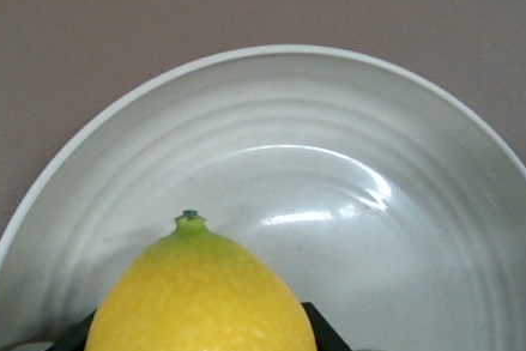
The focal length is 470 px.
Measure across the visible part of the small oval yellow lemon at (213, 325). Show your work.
Physical size ≈ 5.3 cm
Edges: (91, 325), (310, 325)
Apparent size = 310 - 91 = 219 px
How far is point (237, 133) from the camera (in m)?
0.162
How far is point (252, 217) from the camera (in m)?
0.162
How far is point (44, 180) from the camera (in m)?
0.134
